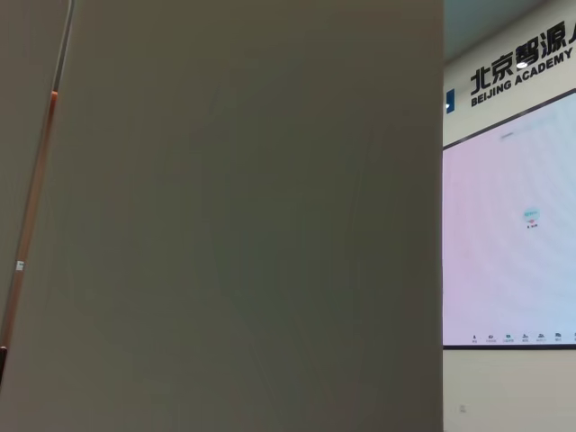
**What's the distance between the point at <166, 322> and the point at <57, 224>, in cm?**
Close to 11.3 cm.

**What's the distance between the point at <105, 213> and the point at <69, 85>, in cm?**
Close to 10.9 cm.

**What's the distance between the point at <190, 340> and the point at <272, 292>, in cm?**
Close to 8.3 cm.

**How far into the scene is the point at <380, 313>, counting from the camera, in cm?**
52.9 cm.

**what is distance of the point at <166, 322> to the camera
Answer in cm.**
44.0 cm or so.

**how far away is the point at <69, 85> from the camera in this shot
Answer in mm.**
Roughly 443 mm.

